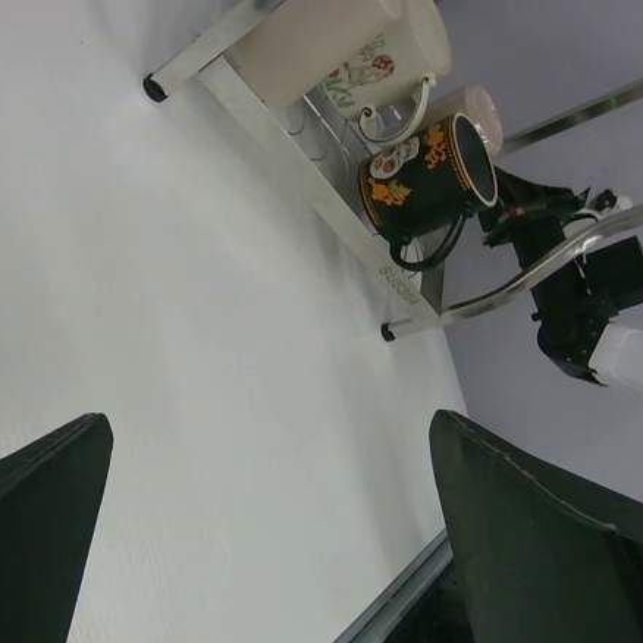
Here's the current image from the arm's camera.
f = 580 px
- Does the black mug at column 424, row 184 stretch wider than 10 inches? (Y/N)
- N
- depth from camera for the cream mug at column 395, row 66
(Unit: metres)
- Around 0.569 metres
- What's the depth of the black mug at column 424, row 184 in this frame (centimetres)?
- Around 57.4 centimetres
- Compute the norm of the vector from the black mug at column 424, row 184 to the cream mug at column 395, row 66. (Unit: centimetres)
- Around 12.1 centimetres
